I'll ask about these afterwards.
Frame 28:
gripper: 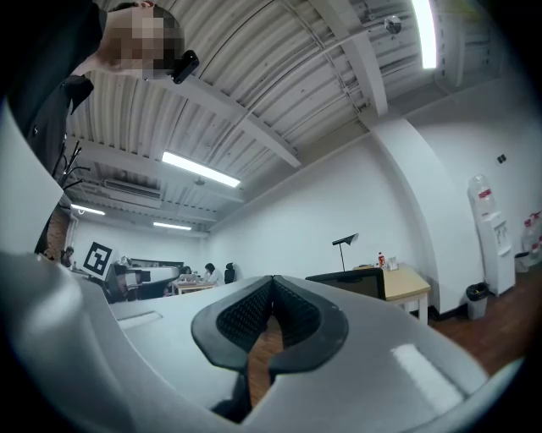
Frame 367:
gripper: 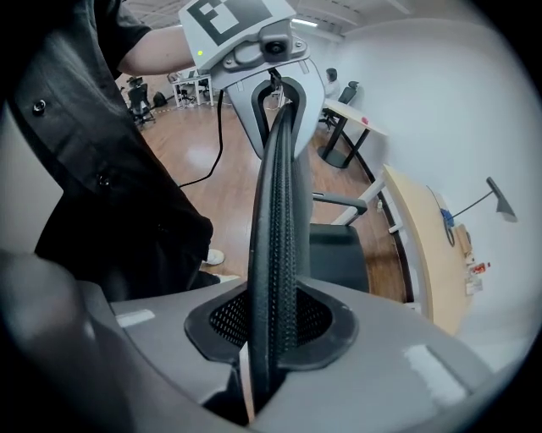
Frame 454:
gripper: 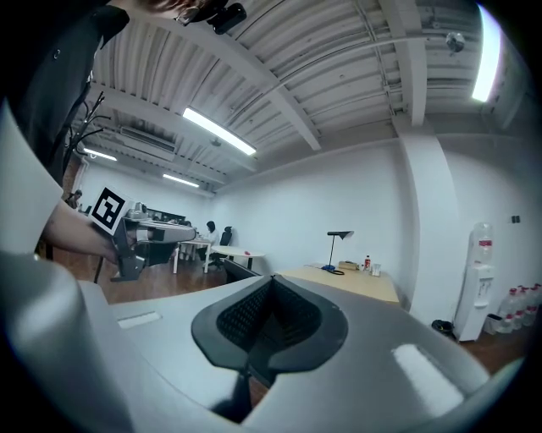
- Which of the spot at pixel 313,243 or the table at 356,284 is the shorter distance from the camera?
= table at 356,284
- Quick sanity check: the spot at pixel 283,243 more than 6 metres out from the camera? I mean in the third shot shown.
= no
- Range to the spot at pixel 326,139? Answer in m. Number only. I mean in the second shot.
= 2.18
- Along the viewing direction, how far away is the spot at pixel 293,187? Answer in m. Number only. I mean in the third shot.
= 2.53
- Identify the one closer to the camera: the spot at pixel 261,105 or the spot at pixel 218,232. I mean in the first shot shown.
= spot at pixel 261,105
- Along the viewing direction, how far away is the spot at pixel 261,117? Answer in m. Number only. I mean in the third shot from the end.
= 1.64
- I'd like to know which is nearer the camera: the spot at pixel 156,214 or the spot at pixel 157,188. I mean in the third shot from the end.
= spot at pixel 157,188
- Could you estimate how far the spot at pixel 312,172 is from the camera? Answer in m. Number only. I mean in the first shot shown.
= 2.25
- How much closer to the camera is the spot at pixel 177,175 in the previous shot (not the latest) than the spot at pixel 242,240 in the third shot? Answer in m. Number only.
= 2.00
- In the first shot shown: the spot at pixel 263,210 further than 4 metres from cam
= no
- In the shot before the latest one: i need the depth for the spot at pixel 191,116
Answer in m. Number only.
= 2.12
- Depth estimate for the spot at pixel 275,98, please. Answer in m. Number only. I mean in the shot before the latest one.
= 2.96
